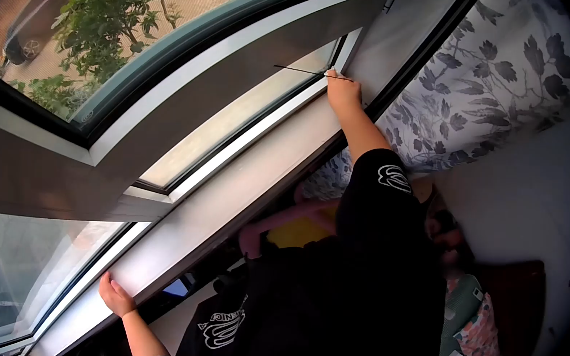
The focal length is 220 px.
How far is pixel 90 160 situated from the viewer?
0.159 meters

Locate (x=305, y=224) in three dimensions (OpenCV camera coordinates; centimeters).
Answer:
(13.0, 29.3, 136.5)

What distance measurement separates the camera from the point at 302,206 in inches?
54.40

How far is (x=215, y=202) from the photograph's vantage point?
502mm

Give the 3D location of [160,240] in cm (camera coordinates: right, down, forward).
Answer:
(-30.6, 15.9, 47.2)

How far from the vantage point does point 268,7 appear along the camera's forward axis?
198 mm

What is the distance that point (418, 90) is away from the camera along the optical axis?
9.88 inches

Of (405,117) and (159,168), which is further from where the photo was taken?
(159,168)

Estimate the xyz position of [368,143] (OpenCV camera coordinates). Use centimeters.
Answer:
(15.9, -6.3, 39.4)

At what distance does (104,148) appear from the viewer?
0.167m

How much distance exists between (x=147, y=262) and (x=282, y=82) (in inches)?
24.00

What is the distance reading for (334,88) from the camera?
19.31 inches

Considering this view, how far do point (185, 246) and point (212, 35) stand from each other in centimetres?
45.6

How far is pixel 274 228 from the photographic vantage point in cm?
136.7

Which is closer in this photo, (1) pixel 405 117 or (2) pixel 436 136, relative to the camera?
(2) pixel 436 136

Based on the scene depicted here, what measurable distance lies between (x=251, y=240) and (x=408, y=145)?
111.8 centimetres

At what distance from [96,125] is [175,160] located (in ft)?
1.211

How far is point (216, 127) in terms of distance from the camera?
1.803 ft

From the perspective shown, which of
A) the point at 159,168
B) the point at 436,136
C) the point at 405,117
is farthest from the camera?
the point at 159,168

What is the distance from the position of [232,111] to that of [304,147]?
0.697ft

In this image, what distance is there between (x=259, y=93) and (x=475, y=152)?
0.526 meters

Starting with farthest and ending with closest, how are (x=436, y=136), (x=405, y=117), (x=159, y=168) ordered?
(x=159, y=168) > (x=405, y=117) > (x=436, y=136)
